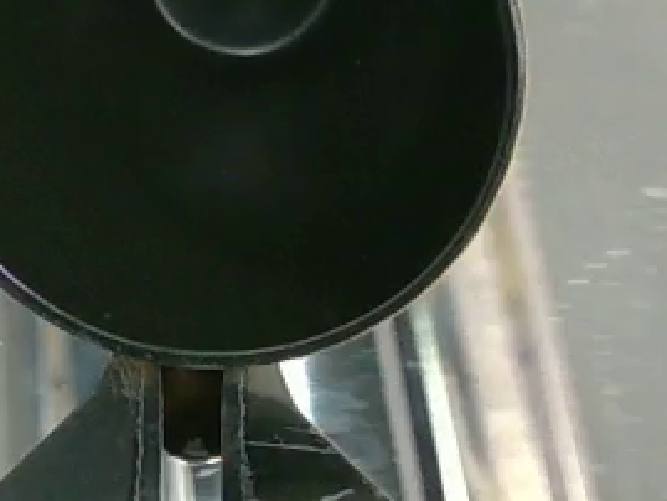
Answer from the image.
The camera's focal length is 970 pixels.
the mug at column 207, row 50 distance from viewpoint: 145 millimetres
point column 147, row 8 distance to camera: 140 millimetres
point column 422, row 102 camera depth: 120 millimetres
